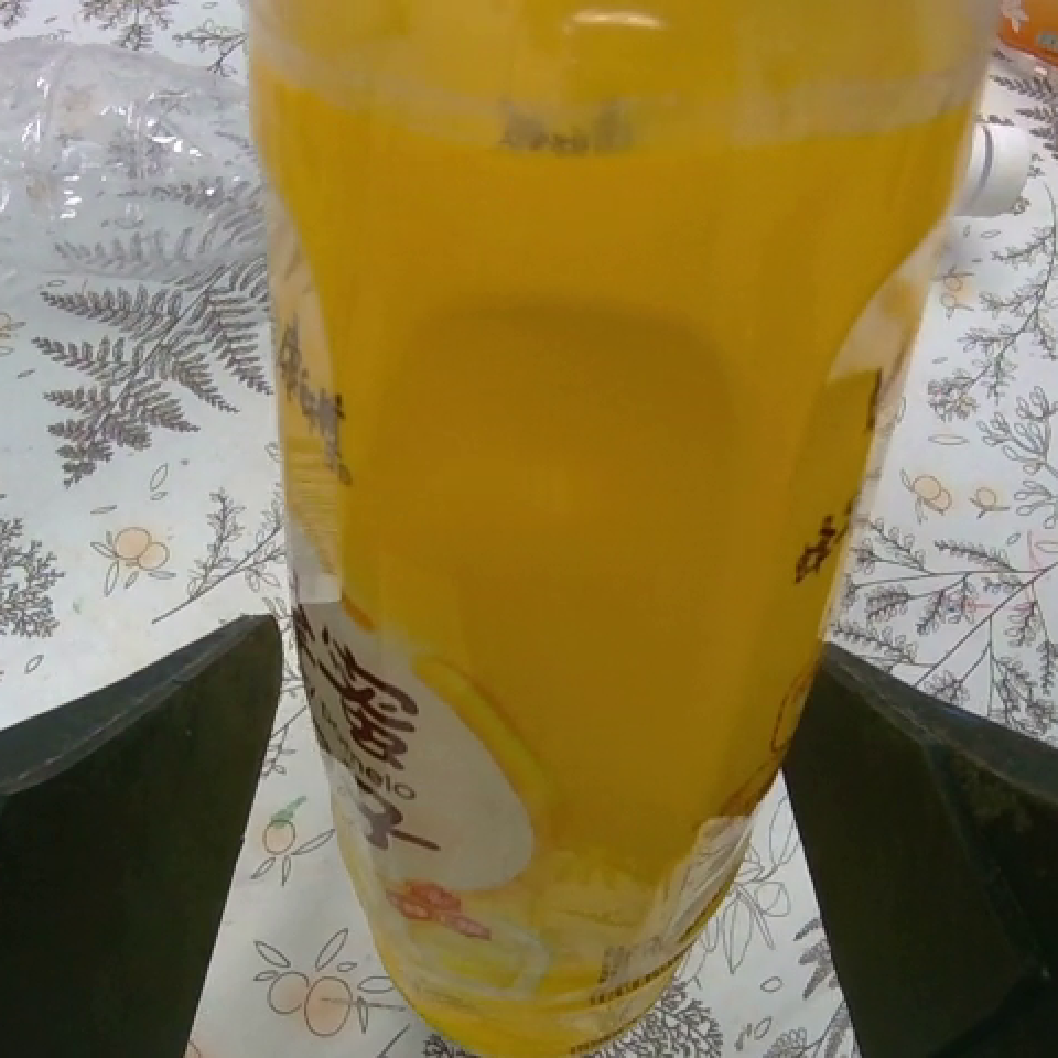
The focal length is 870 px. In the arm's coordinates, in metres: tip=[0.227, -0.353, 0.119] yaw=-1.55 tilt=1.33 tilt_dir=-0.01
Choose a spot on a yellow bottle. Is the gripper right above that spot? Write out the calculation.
Yellow bottle: pixel (600, 254)
Where the gripper would land: (481, 756)
Error right in the image ≈ -0.008 m, after correcting for the viewing angle (in raw pixels, the point is right of the landing spot)
Error up in the image ≈ -0.015 m, after correcting for the viewing angle (in raw pixels, the point is above the landing spot)
Image right, in the arm's axes = (cos(yaw), sin(yaw)) = (cos(-1.55), sin(-1.55)) = (0.021, -1.000)
Image up, in the arm's axes = (-sin(yaw), cos(yaw)) = (1.000, 0.021)
Move = error right * image right + error up * image up = -0.008 * (0.021, -1.000) + (-0.015) * (1.000, 0.021) = (-0.015, 0.008) m
New position = tip + move = (0.227, -0.353) + (-0.015, 0.008) = (0.212, -0.345) m
Distance to move = sqrt((-0.015)^2 + 0.008^2) = 0.017 m
Lined up (within 0.02 m)? 0.017 < 0.02, so yes
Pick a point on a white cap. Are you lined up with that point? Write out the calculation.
White cap: pixel (1001, 153)
Where the gripper would land: (481, 756)
Error right in the image ≈ 0.164 m
Error up in the image ≈ 0.191 m
Image right, in the arm's axes = (cos(yaw), sin(yaw)) = (cos(-1.55), sin(-1.55)) = (0.021, -1.000)
Image up, in the arm's axes = (-sin(yaw), cos(yaw)) = (1.000, 0.021)
Move = error right * image right + error up * image up = 0.164 * (0.021, -1.000) + 0.191 * (1.000, 0.021) = (0.194, -0.160) m
New position = tip + move = (0.227, -0.353) + (0.194, -0.160) = (0.421, -0.513) m
Distance to move = sqrt(0.194^2 + (-0.160)^2) = 0.251 m
Lined up (within 0.02 m)? 0.251 >= 0.02, so no
